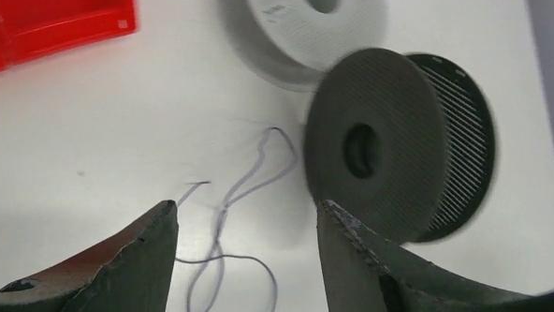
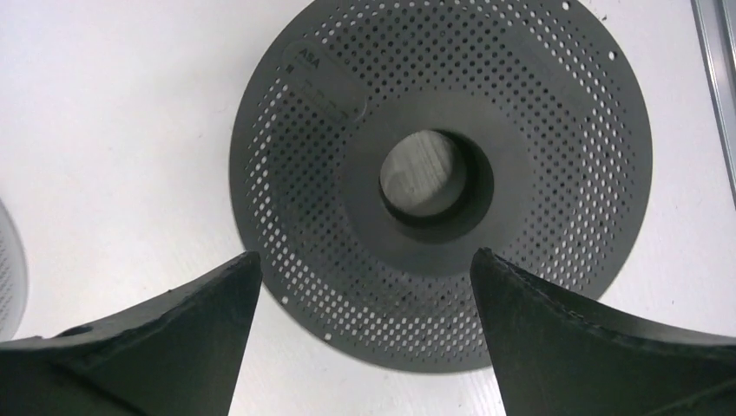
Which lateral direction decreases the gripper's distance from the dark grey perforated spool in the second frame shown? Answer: right
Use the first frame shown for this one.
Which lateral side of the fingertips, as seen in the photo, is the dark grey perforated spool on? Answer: right
